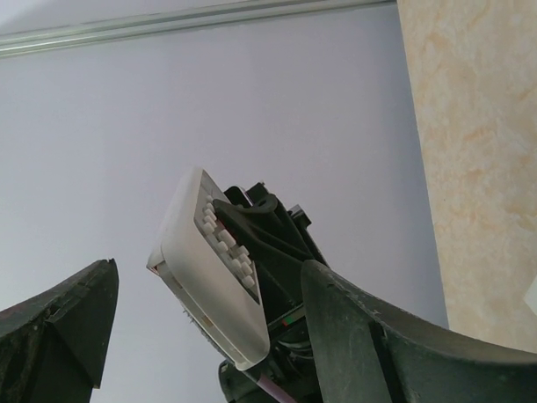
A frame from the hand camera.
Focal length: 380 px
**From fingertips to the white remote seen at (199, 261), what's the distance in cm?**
2.8 cm

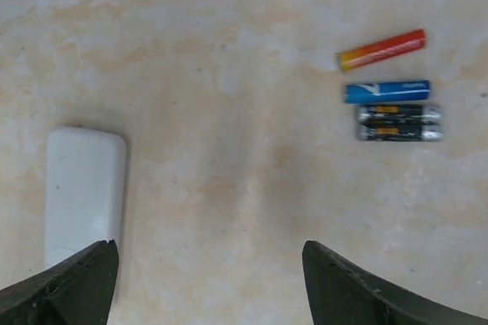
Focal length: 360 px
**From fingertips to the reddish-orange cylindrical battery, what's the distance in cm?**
14.8 cm

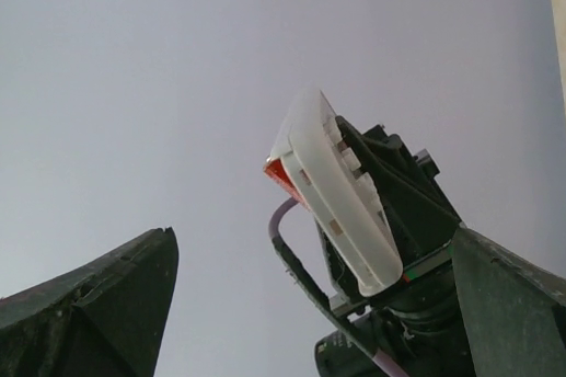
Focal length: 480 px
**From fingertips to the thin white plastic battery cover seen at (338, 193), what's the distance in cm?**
2.8 cm

